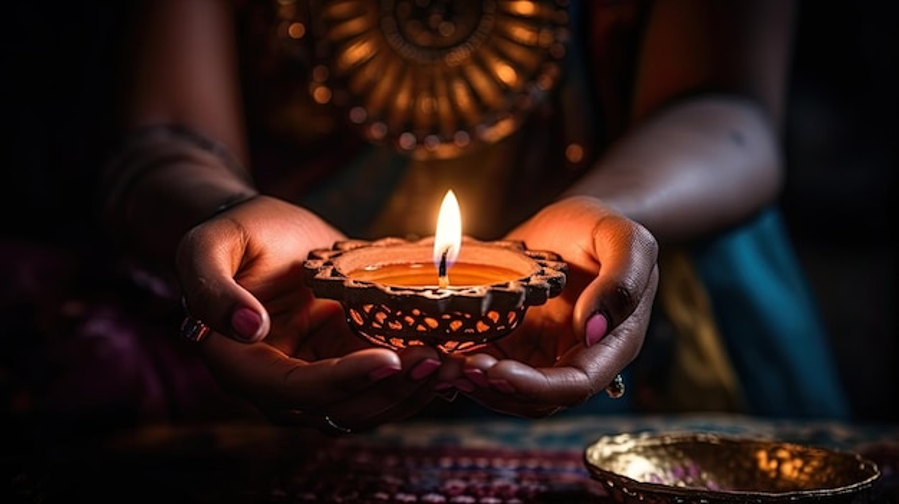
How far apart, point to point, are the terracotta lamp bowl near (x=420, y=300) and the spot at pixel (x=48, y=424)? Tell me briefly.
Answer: Somewhere around 0.412 metres.
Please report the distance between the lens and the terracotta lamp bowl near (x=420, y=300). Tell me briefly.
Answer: Roughly 0.682 metres from the viewpoint.
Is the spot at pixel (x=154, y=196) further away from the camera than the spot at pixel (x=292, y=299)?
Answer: yes
